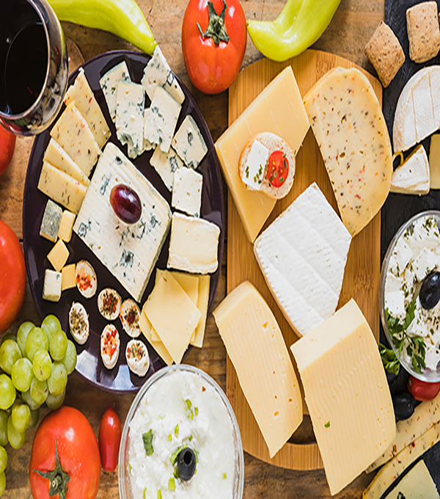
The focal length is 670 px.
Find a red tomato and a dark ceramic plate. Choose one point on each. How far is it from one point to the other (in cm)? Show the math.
Red tomato: at (68, 456), depth ≈ 49.0 cm
Dark ceramic plate: at (81, 250), depth ≈ 53.1 cm
Gap in the image plane ≈ 15.1 cm
Depth gap = 53.1 − 49.0 = 4.1 cm
Total distance = √(gap in the image plane² + depth gap²) = √(15.1² + 4.1²) = 15.6 cm
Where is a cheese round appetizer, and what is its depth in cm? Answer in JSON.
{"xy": [268, 165], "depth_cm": 52.9}
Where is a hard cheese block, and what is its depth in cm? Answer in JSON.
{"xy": [345, 395], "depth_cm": 54.5}
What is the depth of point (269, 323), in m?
0.54
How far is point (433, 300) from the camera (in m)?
0.55
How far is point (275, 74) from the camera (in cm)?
54.5
